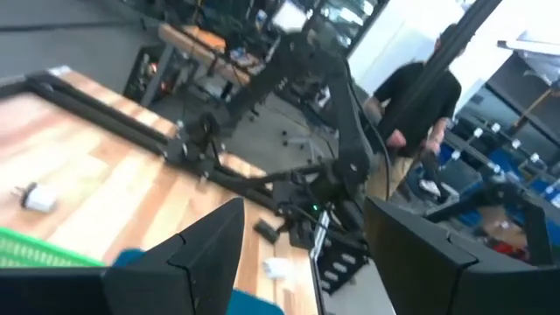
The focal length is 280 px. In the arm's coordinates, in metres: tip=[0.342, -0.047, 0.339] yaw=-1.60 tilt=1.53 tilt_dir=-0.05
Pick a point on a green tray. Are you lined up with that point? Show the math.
Green tray: at (26, 252)
Where the gripper would land if it went straight down: below the picture
Offset right in the picture ~ -0.178 m
Offset up in the picture ~ 0.170 m
Picture right, in the arm's axes = (cos(yaw), sin(yaw)) = (cos(-1.60), sin(-1.60)) = (-0.029, -1.000)
Picture up, in the arm's axes = (-sin(yaw), cos(yaw)) = (1.000, -0.029)
Move = offset right * picture right + offset up * picture up = -0.178 * (-0.029, -1.000) + 0.170 * (1.000, -0.029) = (0.175, 0.173) m
Target = tip + move = (0.342, -0.047) + (0.175, 0.173) = (0.517, 0.126) m
Distance to move = sqrt(0.175**2 + 0.173**2) = 0.246 m
Lined up (within 0.02 m)? 0.246 >= 0.02, so no
